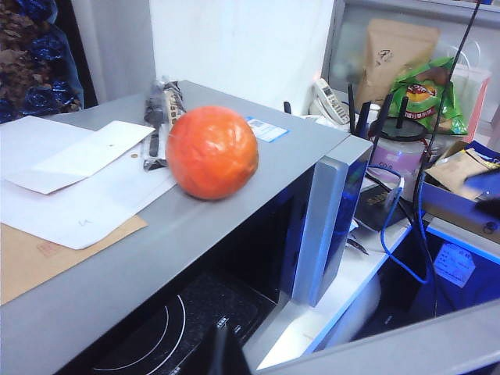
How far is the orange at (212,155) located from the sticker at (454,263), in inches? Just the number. 26.4
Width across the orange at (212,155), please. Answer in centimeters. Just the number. 7.2
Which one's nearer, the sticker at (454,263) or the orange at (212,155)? orange
